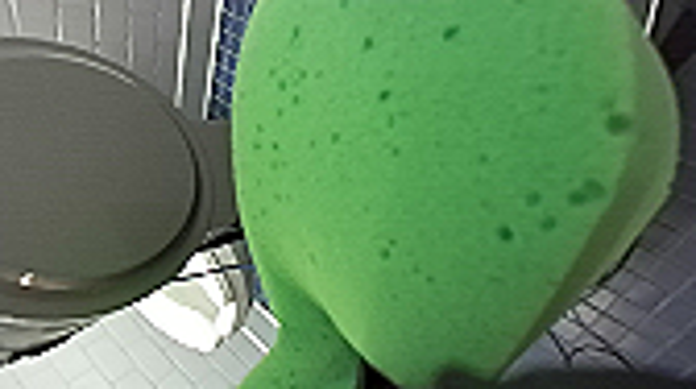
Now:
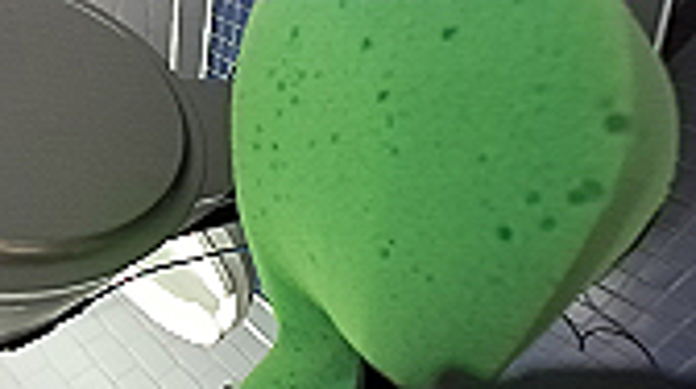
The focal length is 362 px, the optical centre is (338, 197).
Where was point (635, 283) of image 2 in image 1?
[623, 303]
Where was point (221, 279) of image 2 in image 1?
[221, 288]
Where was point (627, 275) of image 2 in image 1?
[615, 294]
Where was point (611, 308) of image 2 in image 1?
[598, 326]
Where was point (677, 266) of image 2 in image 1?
[662, 288]
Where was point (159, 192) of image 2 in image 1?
[167, 232]
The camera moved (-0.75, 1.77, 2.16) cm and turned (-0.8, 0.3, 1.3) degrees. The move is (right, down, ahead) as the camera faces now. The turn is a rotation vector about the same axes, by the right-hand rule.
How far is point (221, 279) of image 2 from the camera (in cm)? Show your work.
In image 1: (221, 288)
Lens distortion: small
Without the rotation = (221, 288) rotated by (0.8, -0.3, -1.3) degrees = (221, 285)
Shift in y = 285 - 279 = 6 px, too small to triangulate
Depth by eye ≈ 73.0 cm
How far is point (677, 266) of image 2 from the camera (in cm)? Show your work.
In image 1: (662, 288)
Lens distortion: small
Without the rotation = (662, 288) rotated by (0.8, -0.3, -1.3) degrees = (659, 275)
Shift in x = 659 - 677 = -18 px
Pixels from centre = 659 - 338 = 321 px
Depth = (focal length · move right - pixels from centre · move ahead) / shift = (362 · (-0.75) - 321 · 2.16) / (-18) = (-271.5 - 693.36) / (-18) = -964.86 / (-18) = 53.6 cm
